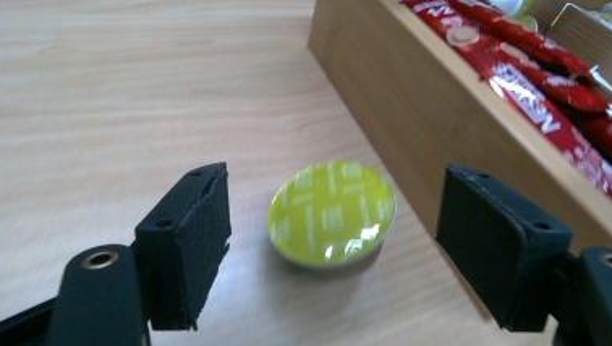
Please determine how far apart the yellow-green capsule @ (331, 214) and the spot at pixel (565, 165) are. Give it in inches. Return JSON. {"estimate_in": 3.4}
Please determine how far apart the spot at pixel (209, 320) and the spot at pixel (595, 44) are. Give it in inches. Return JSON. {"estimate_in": 11.2}
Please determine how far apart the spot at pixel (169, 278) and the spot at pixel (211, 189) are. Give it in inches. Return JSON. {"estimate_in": 0.9}
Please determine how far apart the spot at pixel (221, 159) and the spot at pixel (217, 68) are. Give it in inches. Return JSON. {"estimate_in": 3.3}
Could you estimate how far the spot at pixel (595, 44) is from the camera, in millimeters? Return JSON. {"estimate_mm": 230}
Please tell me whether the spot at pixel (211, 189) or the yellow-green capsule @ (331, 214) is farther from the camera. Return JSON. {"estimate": "yellow-green capsule @ (331, 214)"}
